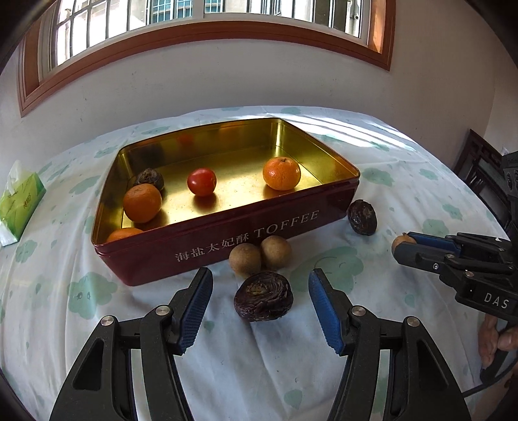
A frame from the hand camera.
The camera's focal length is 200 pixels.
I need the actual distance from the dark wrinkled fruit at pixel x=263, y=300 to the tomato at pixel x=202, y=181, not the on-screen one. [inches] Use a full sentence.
The segment joining the dark wrinkled fruit at pixel x=263, y=300 and the tomato at pixel x=202, y=181 has a length of 5.4in.

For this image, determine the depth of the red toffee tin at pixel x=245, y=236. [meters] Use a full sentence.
The red toffee tin at pixel x=245, y=236 lies at roughly 0.146m from the camera.

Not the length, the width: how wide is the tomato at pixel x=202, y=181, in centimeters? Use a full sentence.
A grasp on the tomato at pixel x=202, y=181 requires a jaw opening of about 3.2cm.

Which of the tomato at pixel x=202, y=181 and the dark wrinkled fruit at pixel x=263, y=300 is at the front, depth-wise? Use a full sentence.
Comparing how far the tomato at pixel x=202, y=181 and the dark wrinkled fruit at pixel x=263, y=300 are from the camera, the nearer is the dark wrinkled fruit.

